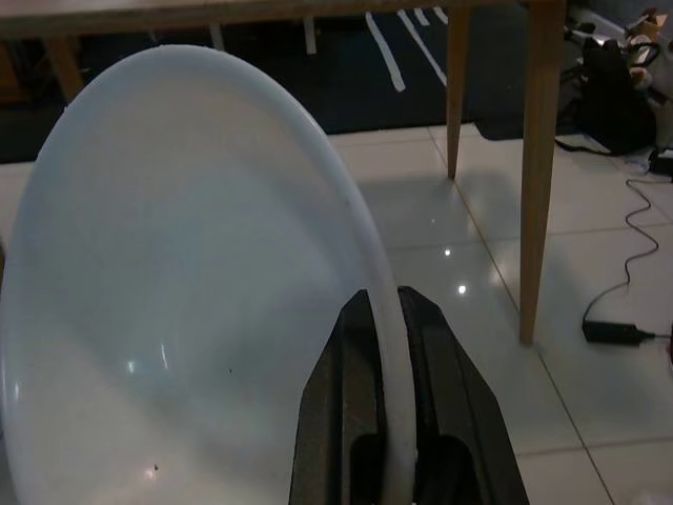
Along the viewing direction, how far away is the spot at pixel (83,194) (cm)? Just the number. -> 13.6
which of the spot at pixel (455,182) and the spot at pixel (19,426) does the camera see from farther away -> spot at pixel (455,182)
Give me the range from the camera to the spot at pixel (78,397). Measure in cm. Just the number. -> 14.1
Can you measure the spot at pixel (383,303) to the spot at pixel (643,189) (cm)? Just the number. -> 157.3
How much more distant than the spot at pixel (383,303) is the spot at pixel (643,189) (cm)? Just the number. -> 124.6
Estimate the distance from the camera to the spot at pixel (308,451). Measure in cm. Just the number. -> 6.1
Let me check the distance from the spot at pixel (455,182) to the spot at pixel (19,426). Measure in cm. Just the number. -> 134.1
